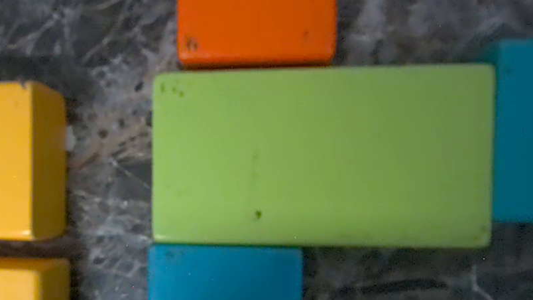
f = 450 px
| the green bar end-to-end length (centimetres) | 6.0 |
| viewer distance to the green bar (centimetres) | 8.0 |
